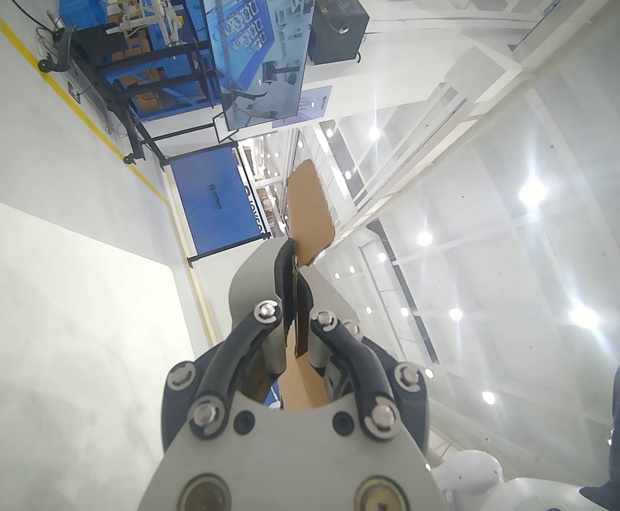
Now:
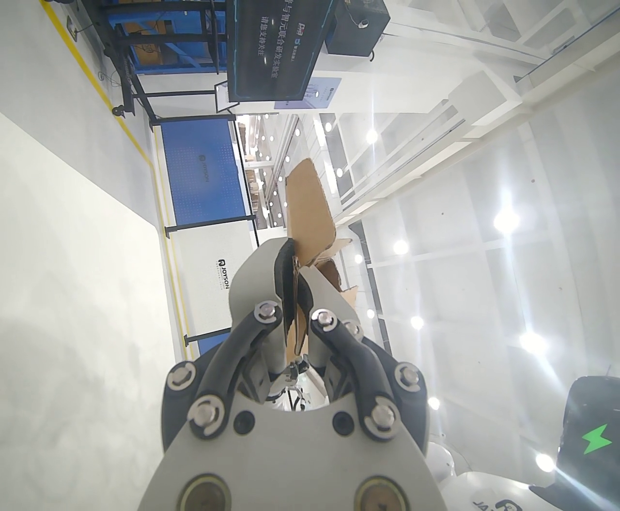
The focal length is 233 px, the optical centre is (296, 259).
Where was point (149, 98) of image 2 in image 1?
[156, 142]
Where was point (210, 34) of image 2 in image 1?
[200, 72]
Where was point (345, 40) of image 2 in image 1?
[328, 49]
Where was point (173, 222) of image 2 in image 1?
[194, 252]
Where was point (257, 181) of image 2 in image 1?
[270, 198]
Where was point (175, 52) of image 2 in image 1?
[172, 95]
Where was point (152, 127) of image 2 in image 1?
[163, 168]
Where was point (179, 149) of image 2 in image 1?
[190, 183]
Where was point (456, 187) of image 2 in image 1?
[471, 168]
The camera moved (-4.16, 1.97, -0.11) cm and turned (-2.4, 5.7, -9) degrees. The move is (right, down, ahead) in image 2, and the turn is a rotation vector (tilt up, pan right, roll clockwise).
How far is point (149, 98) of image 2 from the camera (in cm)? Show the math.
Match in image 1: (156, 142)
Lens distortion: too large to triangulate
Depth by eye ≈ 274.4 cm
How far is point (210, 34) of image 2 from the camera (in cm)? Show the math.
Match in image 1: (200, 72)
Lens distortion: too large to triangulate
Depth by eye ≈ 170.9 cm
